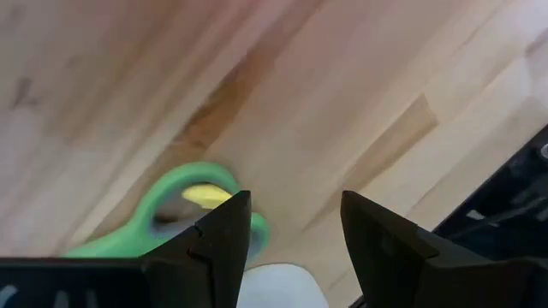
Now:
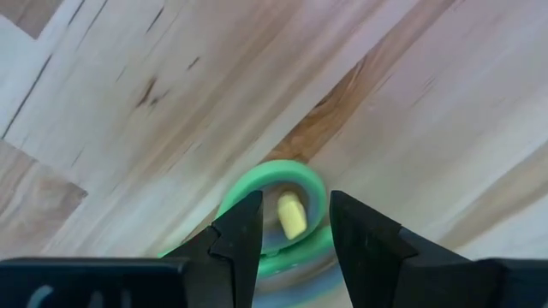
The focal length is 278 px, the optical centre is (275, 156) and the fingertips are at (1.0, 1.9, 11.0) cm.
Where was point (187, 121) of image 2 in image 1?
[76, 121]
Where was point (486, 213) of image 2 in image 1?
[366, 172]
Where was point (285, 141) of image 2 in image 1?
[183, 132]
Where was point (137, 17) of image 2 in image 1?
out of view
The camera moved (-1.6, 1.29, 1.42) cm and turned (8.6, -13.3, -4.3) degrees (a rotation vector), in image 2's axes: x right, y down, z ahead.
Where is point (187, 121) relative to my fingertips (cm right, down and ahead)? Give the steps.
Match in image 1: (76, 121)
Lens distortion: small
With the camera's turn undone = (76, 121) rotated by (-8.6, 13.3, 4.3) degrees = (164, 154)
Parallax in y = 154 − 121 = 33 px
Pixels from centre = 154 − 156 = -2 px
Depth = (focal length × move down − pixels from centre × move ahead) / parallax = (278 × 1.29 − (-2) × 1.42) / 33 = (358.62 − (-2.84)) / 33 = 361.46 / 33 = 11.0 cm
Right of the camera = (x − centre x) × depth / focal length = (187 − 275) × 11.0 / 278 = -3.5 cm
Down from the camera = (y − centre y) × depth / focal length = (121 − 156) × 11.0 / 278 = -1.4 cm
From the fingertips = (right, down, depth) − fingertips = (-3.5, -1.4, 11.0) − (1.0, 1.9, 11.0) = (-4.5, -3.3, 0.0) cm
Between the fingers? no
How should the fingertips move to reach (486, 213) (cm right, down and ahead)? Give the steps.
Match in image 1: (366, 172)
Lens distortion: too large to triangulate
Depth by eye ≈ 14.8 cm
Right of the camera ≈ 11.4 cm
Down from the camera ≈ 3.1 cm
From the fingertips = (right, down, depth) − fingertips = (11.4, 3.1, 14.8) − (1.0, 1.9, 11.0) = (10.4, 1.2, 3.8) cm
Between the fingers? no
